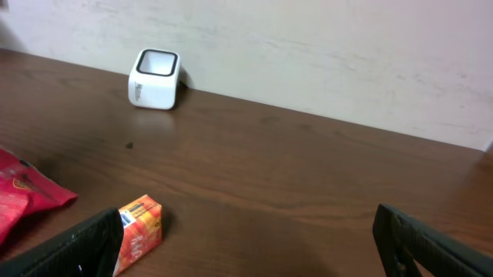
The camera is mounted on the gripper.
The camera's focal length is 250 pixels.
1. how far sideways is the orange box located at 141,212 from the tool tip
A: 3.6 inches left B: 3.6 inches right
A
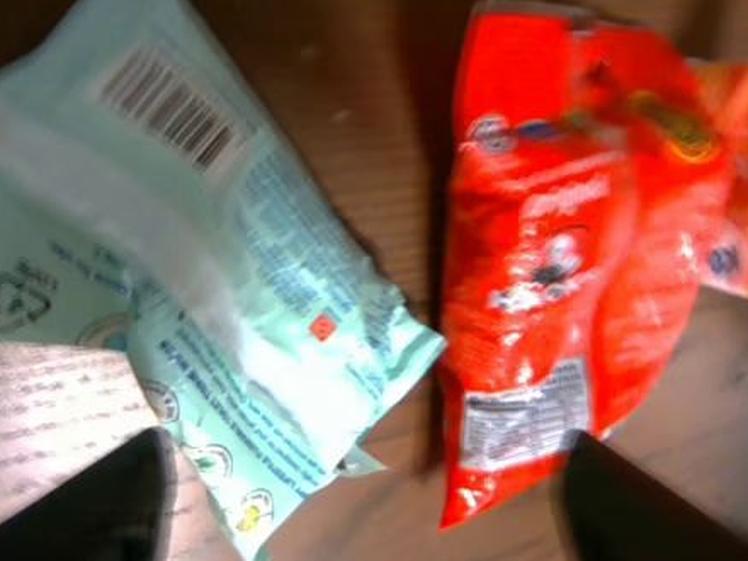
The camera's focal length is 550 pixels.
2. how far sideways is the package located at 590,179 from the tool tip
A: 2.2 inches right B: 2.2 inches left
A
